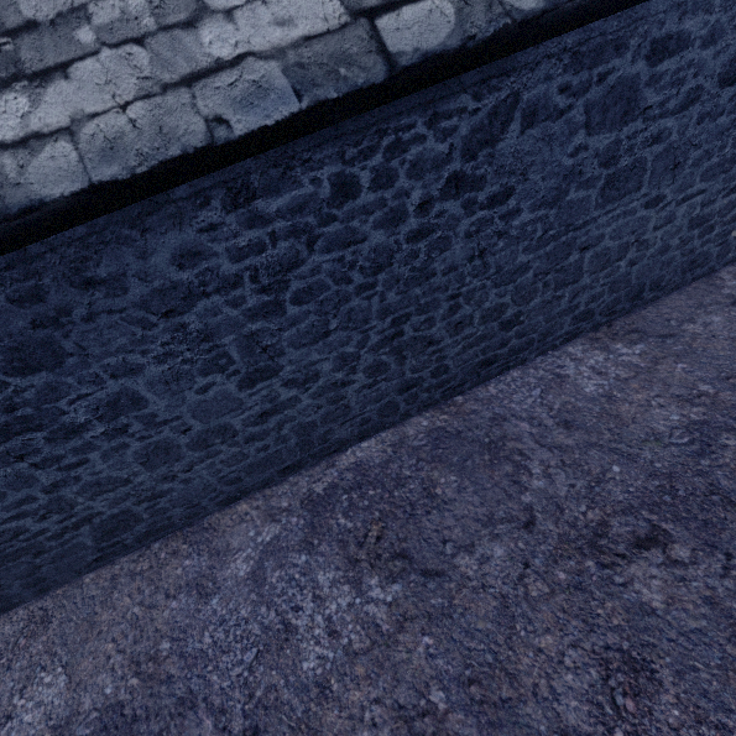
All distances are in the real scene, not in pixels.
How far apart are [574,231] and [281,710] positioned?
169 inches

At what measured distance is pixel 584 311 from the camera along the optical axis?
409 centimetres

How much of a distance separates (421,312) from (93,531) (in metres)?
3.49

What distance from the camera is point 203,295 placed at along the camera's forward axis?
269 centimetres

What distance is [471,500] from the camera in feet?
10.8

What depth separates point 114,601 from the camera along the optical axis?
3519mm

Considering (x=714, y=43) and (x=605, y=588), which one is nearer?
(x=605, y=588)

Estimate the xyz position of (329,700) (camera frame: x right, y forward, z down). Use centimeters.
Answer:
(-25, 257, 219)

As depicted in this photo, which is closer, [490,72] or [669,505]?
[490,72]

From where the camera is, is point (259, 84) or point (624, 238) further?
point (624, 238)

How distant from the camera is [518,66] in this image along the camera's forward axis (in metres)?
2.56

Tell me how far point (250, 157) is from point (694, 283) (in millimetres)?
4849

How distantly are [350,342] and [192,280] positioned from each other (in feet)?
4.17

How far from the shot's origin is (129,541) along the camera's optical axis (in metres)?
3.75

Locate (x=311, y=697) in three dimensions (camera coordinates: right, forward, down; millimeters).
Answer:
(-380, 2608, 2201)

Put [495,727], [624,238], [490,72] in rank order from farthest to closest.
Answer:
[624,238] > [490,72] > [495,727]

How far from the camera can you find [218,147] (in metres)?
2.11

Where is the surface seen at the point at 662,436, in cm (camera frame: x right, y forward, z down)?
(245, 324, 57)

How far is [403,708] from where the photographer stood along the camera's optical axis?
243 cm

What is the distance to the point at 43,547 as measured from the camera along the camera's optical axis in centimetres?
345

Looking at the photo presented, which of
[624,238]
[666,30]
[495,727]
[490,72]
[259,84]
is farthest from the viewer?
[624,238]

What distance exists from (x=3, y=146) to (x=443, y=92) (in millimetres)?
2423

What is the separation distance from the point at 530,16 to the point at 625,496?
322 centimetres
